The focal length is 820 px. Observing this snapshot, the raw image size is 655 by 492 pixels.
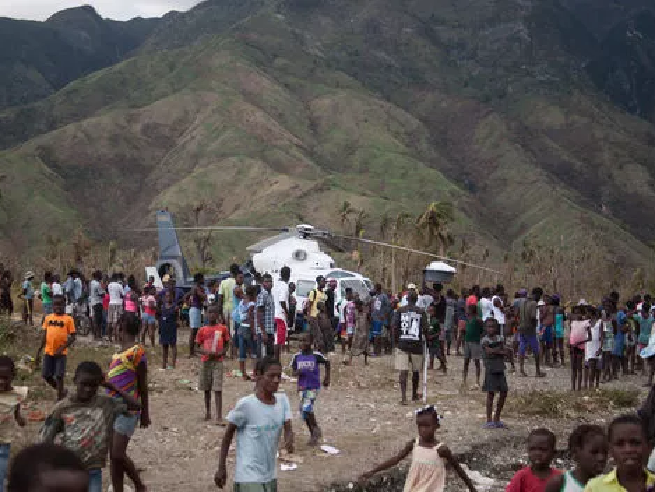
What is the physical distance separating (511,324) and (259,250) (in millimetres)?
9104

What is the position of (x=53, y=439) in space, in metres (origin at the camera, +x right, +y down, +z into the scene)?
(-1.83, 1.30, 5.44)

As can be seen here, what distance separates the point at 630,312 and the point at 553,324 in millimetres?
1568

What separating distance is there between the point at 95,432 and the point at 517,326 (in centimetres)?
1290

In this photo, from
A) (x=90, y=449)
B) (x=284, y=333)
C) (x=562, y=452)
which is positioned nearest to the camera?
(x=90, y=449)

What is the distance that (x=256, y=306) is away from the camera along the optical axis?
13.7 meters

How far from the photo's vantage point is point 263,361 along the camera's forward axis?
5.97 meters

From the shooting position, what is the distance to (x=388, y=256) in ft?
160

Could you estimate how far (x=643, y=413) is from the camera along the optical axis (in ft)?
17.2

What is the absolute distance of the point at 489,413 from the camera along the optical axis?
11.1 meters

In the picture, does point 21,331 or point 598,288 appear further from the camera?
point 598,288

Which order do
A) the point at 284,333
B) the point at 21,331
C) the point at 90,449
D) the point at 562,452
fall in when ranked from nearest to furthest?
the point at 90,449 → the point at 562,452 → the point at 284,333 → the point at 21,331

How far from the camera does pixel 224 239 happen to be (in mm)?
76563

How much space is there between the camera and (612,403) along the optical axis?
13295 mm

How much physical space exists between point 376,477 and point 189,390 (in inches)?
196

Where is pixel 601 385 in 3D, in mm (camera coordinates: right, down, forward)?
(5222, 2654, 15799)

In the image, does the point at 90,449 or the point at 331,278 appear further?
the point at 331,278

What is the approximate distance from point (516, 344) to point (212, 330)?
9.75 meters

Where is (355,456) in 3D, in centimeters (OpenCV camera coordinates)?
(32, 243, 947)

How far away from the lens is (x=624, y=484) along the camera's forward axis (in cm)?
421

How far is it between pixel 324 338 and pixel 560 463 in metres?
5.40

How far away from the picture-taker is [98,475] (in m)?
5.78

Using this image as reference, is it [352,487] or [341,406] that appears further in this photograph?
[341,406]
